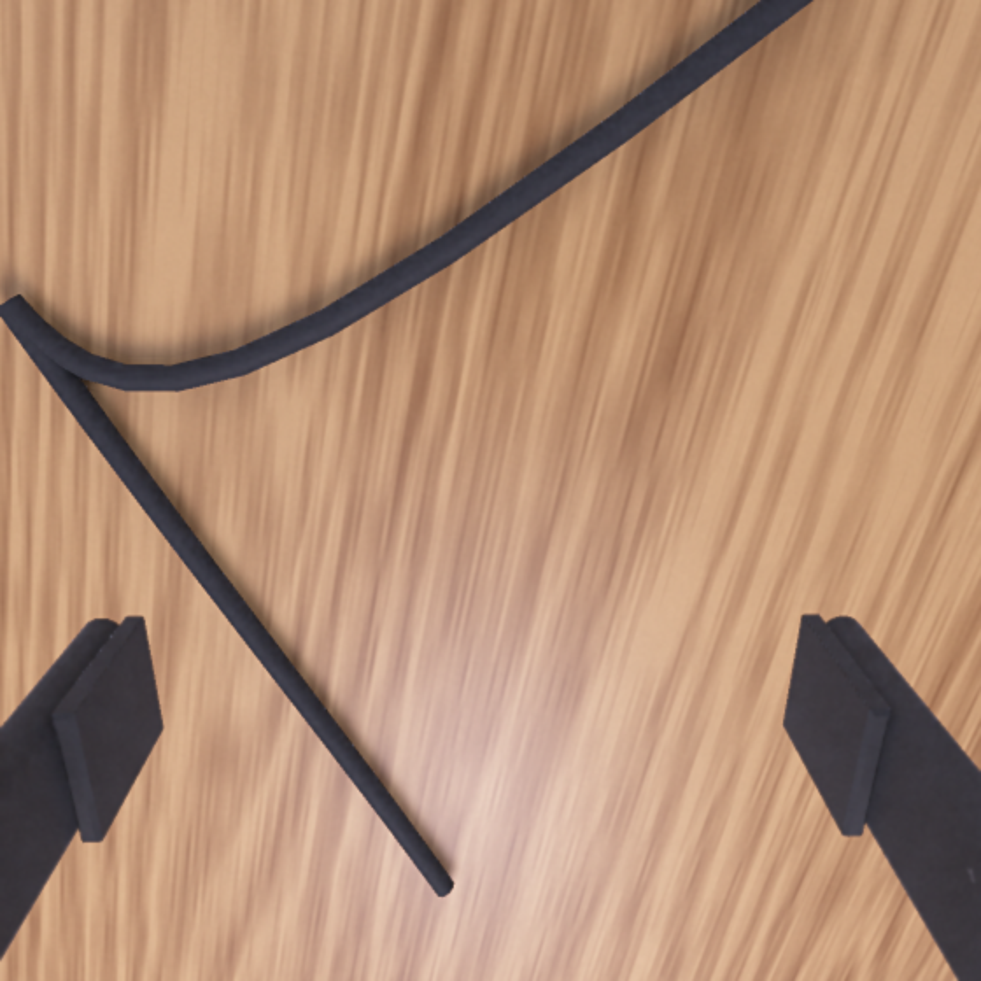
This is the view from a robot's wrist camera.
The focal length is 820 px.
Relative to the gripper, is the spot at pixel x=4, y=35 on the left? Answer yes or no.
Yes
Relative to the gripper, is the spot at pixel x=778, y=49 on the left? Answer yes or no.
No
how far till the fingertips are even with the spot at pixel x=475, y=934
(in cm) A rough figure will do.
9 cm
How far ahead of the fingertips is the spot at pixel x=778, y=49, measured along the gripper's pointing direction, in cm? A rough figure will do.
9 cm
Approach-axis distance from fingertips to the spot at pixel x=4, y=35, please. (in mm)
95 mm
